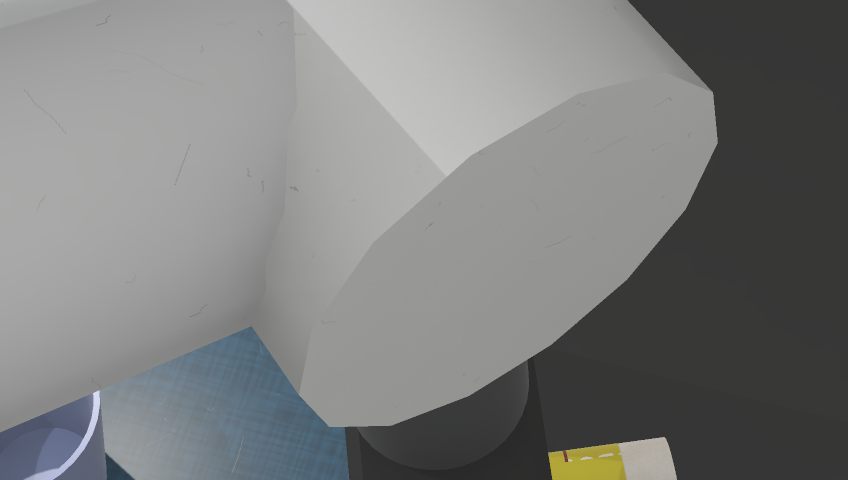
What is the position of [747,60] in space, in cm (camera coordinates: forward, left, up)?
(171.5, -34.5, 19.1)

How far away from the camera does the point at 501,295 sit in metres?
0.275

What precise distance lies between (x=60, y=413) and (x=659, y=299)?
0.847 metres

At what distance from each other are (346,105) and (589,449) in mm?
283

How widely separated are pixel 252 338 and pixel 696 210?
0.834 m

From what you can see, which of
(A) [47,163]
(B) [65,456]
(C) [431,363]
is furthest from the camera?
(B) [65,456]

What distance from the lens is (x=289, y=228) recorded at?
0.801ft

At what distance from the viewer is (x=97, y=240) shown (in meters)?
0.227

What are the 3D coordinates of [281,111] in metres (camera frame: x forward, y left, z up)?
(0.242, 0.021, 0.019)

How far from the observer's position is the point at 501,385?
14.54 inches

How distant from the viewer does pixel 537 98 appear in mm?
235

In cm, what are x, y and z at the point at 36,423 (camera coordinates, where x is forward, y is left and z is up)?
(84.4, 20.3, -9.6)

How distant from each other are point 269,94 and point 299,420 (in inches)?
24.58

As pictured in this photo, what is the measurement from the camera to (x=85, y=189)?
22.5cm

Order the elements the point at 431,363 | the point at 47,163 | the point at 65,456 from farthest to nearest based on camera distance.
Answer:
the point at 65,456 → the point at 431,363 → the point at 47,163

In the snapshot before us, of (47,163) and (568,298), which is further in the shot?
(568,298)

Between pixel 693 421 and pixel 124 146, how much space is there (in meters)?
1.324

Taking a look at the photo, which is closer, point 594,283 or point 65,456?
point 594,283

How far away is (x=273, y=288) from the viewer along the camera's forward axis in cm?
24.9

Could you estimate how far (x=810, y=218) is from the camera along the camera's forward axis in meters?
1.615

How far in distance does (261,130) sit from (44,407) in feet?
0.175

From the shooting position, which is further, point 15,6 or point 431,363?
point 431,363

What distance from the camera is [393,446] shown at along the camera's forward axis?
1.266 feet
